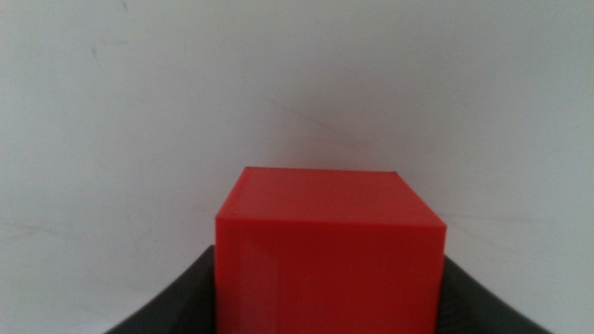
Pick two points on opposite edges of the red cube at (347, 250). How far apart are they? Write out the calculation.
Physical size ≈ 5.5 cm
Endpoints: (215, 250), (443, 250)
Size in pixels = 443 − 215 = 228 px
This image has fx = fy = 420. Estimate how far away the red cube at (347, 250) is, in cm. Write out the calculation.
Distance = focal length × physical size ÷ size in pixels = 420 × 5.5 ÷ 228 = 10.1 cm
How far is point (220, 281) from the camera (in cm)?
10.2
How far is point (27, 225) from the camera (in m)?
0.17
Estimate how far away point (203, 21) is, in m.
0.14
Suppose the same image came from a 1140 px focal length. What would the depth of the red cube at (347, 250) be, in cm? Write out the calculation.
Distance = focal length × physical size ÷ size in pixels = 1140 × 5.5 ÷ 228 = 27.5 cm
